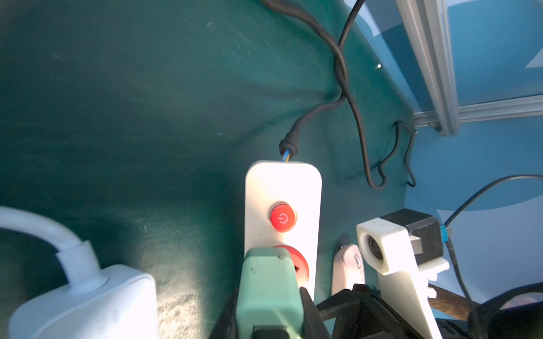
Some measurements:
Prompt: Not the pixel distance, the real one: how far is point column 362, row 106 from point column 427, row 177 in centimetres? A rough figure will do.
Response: Approximately 44 cm.

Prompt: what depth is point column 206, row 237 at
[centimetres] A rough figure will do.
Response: Approximately 14 cm.

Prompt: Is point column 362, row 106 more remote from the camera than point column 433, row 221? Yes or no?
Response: Yes.

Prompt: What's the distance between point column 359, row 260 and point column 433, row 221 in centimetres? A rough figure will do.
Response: Approximately 18 cm.

